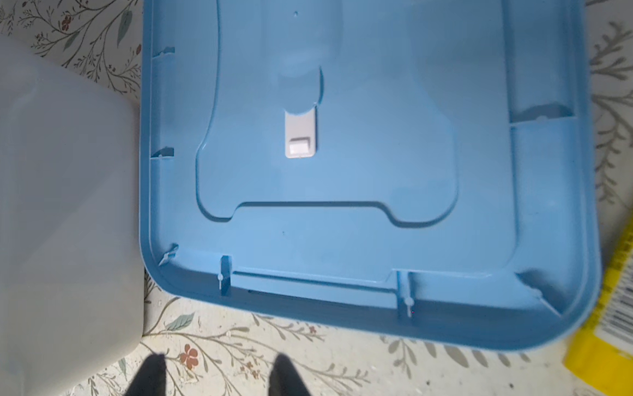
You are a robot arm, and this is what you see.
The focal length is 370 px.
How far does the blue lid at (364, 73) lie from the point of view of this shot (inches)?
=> 8.4 inches.
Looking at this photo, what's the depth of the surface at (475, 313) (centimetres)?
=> 20.0 centimetres.
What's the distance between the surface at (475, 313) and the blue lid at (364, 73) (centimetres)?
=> 12.3 centimetres.
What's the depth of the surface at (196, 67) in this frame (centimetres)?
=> 25.0 centimetres.
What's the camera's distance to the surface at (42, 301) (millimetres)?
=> 173 millimetres.
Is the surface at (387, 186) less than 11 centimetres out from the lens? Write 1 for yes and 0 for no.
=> 0
